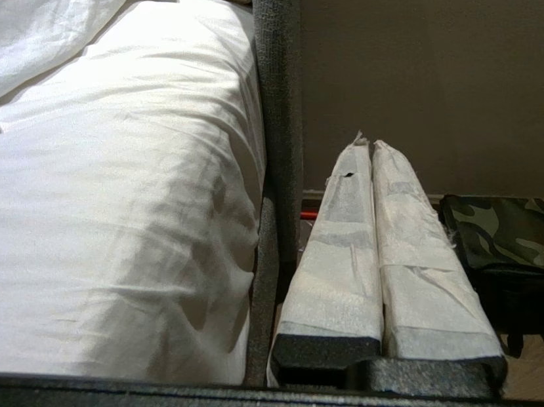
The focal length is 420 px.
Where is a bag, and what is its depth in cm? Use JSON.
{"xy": [543, 261], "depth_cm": 75.3}
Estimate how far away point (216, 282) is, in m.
0.35
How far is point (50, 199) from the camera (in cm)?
26.2
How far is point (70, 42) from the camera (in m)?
0.41
